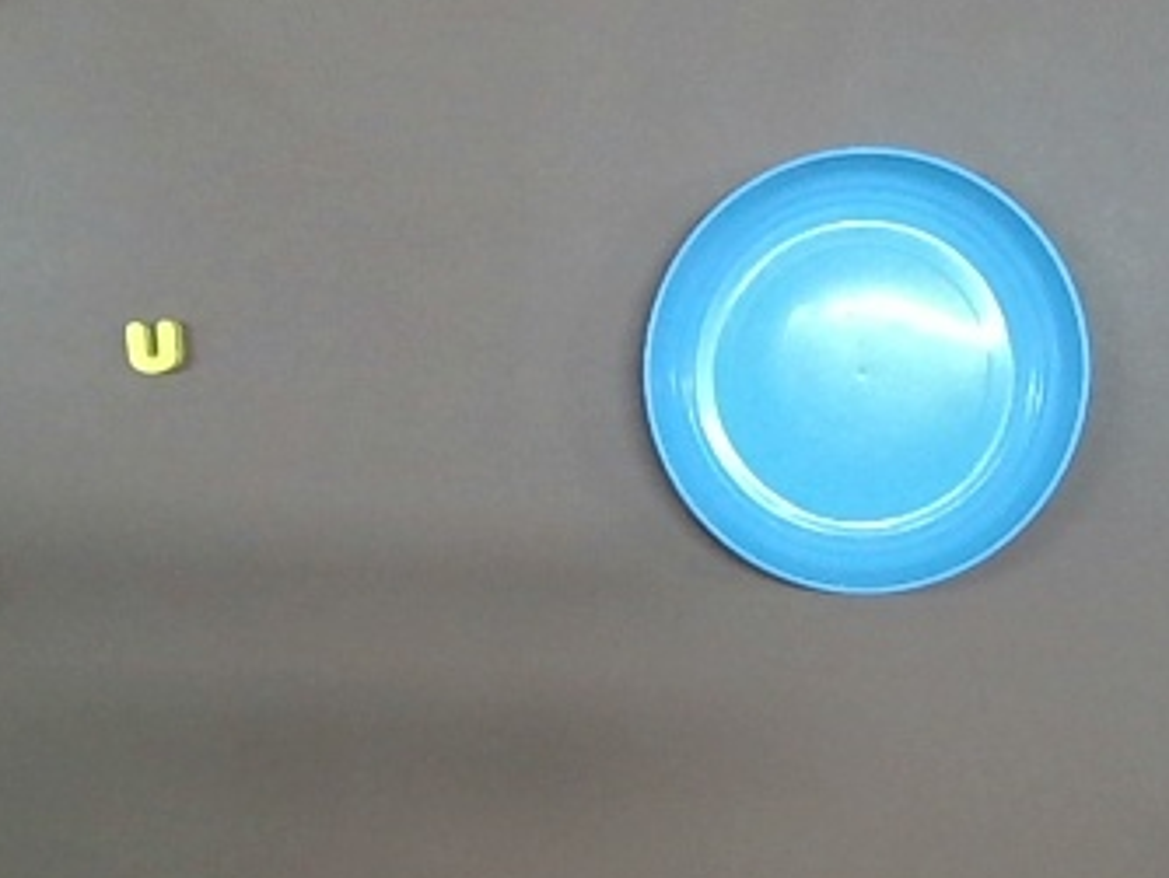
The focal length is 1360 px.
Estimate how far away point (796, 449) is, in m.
0.623
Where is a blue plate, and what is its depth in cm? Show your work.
Position in the image: (866, 337)
Edges: (866, 148), (866, 592)
Span in pixels = 592 - 148 = 444 px
True span ≈ 19.7 cm
Distance = focal length × true span / span in pixels = 1360 × 19.7 / 444 = 60.3 cm
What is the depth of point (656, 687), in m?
0.638
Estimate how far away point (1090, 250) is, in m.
0.616
